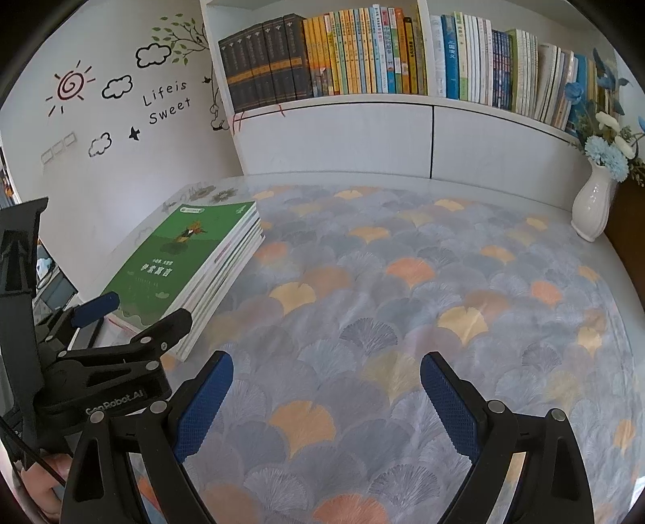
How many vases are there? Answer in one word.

One

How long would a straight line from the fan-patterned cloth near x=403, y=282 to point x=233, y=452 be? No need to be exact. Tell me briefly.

A straight line from the fan-patterned cloth near x=403, y=282 to point x=233, y=452 would be 10 inches long.

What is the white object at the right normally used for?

Holding flowers

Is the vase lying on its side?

No, the vase is standing upright.

